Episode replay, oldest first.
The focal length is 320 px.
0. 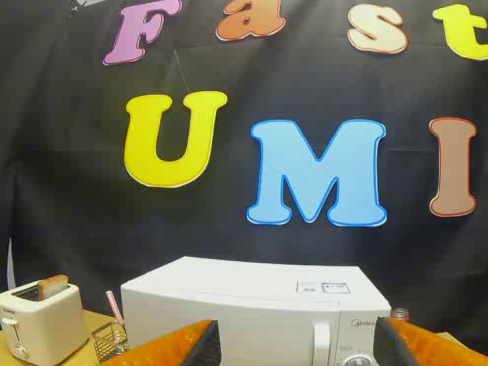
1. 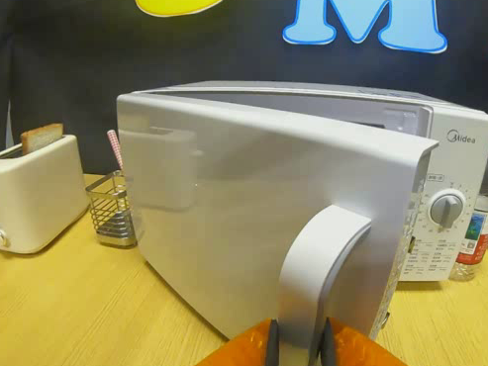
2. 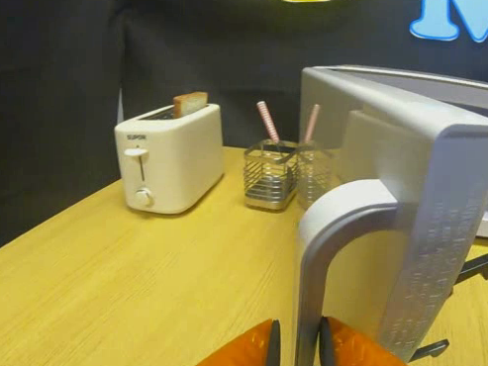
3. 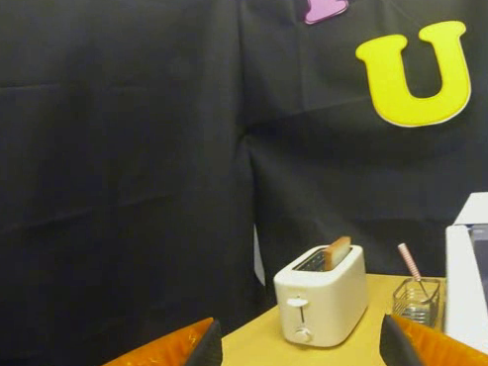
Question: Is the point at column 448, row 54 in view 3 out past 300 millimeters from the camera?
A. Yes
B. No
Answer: A

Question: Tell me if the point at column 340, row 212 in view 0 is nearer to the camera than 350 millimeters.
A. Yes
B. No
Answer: B

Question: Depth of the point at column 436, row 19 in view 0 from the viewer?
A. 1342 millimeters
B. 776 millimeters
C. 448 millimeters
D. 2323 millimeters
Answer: B

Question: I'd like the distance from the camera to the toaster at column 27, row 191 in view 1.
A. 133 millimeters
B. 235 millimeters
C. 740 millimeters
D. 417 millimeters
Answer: D

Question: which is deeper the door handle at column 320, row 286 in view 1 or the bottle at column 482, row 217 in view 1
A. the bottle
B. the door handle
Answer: A

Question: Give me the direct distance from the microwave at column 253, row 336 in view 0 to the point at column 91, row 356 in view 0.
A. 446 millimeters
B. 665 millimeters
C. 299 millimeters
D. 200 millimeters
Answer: A

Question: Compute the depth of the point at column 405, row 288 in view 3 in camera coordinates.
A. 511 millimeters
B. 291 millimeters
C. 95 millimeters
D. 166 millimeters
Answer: A

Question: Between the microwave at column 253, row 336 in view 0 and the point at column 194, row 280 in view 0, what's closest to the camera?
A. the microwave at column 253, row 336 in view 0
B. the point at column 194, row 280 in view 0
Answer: A

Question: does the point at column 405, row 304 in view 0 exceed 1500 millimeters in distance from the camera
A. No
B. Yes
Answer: A

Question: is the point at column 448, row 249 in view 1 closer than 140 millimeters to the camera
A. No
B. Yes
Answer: A

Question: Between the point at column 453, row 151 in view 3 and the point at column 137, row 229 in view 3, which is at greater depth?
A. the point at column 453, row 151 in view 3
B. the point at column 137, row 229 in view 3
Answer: B

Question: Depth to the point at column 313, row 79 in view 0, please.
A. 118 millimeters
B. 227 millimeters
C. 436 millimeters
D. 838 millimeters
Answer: D

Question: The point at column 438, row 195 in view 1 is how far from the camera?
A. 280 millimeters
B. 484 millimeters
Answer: A

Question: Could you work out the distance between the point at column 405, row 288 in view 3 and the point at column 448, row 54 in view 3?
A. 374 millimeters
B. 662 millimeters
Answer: B

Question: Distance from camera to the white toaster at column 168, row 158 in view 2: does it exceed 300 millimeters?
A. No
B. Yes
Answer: B

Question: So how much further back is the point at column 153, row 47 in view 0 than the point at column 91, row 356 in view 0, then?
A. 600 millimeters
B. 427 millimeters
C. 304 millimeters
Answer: B

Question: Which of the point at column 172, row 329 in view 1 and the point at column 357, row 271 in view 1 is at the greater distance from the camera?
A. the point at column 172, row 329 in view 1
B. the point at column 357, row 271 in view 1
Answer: A

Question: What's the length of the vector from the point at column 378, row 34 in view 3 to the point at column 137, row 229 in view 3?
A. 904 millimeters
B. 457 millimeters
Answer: A

